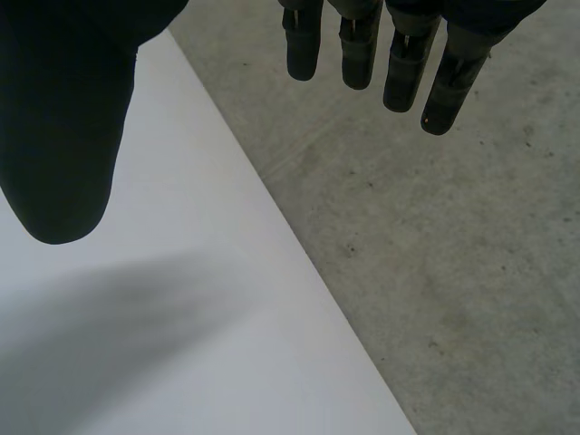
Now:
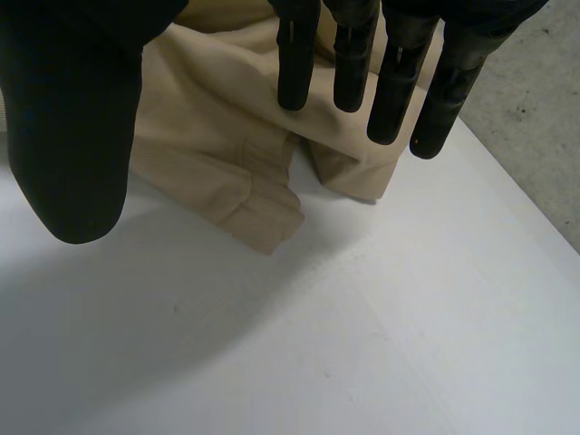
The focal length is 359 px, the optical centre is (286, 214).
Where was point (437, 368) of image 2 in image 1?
out of view
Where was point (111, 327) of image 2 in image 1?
out of view
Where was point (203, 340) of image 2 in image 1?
out of view
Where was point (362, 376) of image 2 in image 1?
out of view
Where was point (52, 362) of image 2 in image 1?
out of view
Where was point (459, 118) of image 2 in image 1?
[300, 245]
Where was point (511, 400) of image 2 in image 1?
out of view
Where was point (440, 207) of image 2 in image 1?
[217, 388]
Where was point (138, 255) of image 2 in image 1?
out of view
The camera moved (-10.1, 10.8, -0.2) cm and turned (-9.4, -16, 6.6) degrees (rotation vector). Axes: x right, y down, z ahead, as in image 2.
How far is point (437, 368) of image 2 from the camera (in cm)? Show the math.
In image 1: out of view, so can't triangulate
Estimated depth ≈ 20.6 cm
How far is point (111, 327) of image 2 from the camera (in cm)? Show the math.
In image 1: out of view, so can't triangulate
Estimated depth ≈ 12.5 cm
